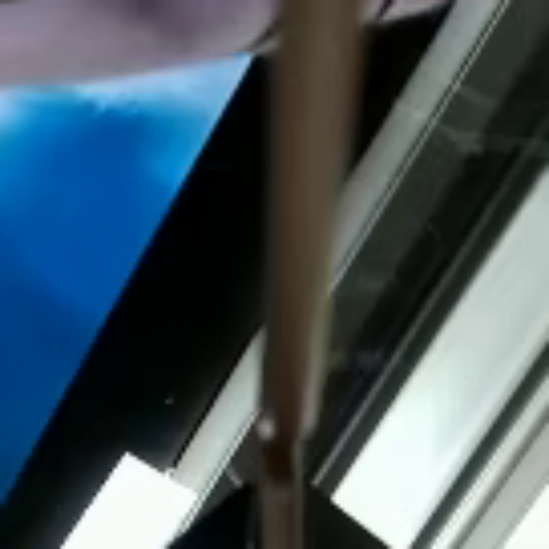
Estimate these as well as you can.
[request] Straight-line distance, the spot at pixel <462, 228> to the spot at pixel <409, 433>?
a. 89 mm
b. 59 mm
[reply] b.
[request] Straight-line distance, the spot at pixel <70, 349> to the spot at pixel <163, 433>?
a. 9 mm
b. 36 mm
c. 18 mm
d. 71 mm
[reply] b.
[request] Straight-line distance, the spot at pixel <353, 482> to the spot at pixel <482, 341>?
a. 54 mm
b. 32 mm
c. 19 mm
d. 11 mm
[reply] a.
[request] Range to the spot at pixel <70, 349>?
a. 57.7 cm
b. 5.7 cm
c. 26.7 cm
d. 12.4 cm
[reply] c.
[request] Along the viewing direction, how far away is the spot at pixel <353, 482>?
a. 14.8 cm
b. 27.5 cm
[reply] b.
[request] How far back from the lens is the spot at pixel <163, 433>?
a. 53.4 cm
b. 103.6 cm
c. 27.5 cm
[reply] c.
